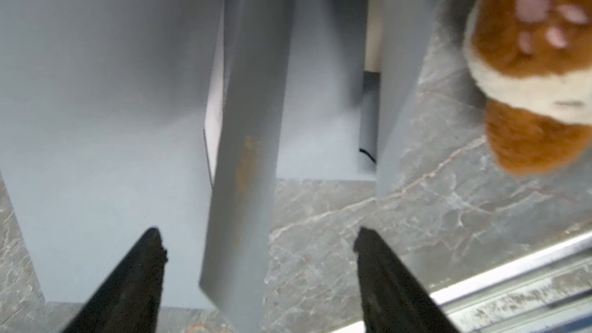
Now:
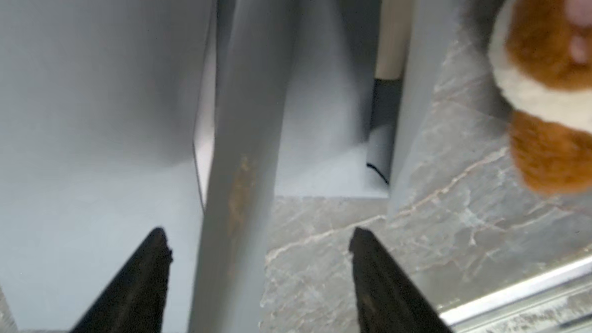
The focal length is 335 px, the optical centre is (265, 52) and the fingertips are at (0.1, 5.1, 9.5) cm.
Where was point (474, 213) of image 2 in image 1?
[460, 196]
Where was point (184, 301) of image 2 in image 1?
[194, 278]
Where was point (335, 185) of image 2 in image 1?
[331, 169]
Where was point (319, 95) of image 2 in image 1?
[315, 86]
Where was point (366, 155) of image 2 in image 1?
[358, 141]
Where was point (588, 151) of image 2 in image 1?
[552, 133]
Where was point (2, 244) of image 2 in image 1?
[35, 222]
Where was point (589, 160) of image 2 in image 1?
[553, 142]
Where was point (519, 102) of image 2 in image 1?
[490, 91]
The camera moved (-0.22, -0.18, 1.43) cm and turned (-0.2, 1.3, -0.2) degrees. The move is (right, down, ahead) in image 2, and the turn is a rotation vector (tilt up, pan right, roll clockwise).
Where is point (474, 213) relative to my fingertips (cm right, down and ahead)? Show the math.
Same point in image 1: (460, 196)
Lens distortion: small
With the camera's turn undone = (460, 196) rotated by (0.2, -1.3, 0.2) degrees = (449, 193)
Shift in x = 449 - 474 = -25 px
Pixels from centre = 449 - 265 = 184 px
Depth = (focal length * move right - pixels from centre * move ahead) / shift = (335 * (-0.22) - 184 * 1.43) / (-25) = (-73.7 - 263.12) / (-25) = -336.82 / (-25) = 13.5 cm
Right of the camera ~ 8.4 cm
Down from the camera ~ 6.1 cm
Offset = (right, down, depth) - fingertips = (8.4, 6.1, 13.5) - (0.1, 5.1, 9.5) = (8.3, 1.0, 4.0) cm
Would closing now pinch that exact spot? no
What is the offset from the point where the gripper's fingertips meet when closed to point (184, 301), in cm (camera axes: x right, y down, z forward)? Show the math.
Same point in image 1: (194, 278)
Lens distortion: small
With the camera's turn undone = (194, 278) rotated by (0.2, -1.3, 0.2) degrees = (185, 277)
Shift in y = 277 - 301 = -24 px
Pixels from centre = 277 - 52 = 225 px
Depth = (focal length * move down - pixels from centre * move ahead) / shift = (335 * (-0.18) - 225 * 1.43) / (-24) = (-60.3 - 321.75) / (-24) = -382.05 / (-24) = 15.9 cm
Right of the camera ~ -3.8 cm
Down from the camera ~ 11.0 cm
Offset = (right, down, depth) - fingertips = (-3.8, 11.0, 15.9) - (0.1, 5.1, 9.5) = (-3.9, 5.9, 6.4) cm
Would closing now pinch that exact spot? no
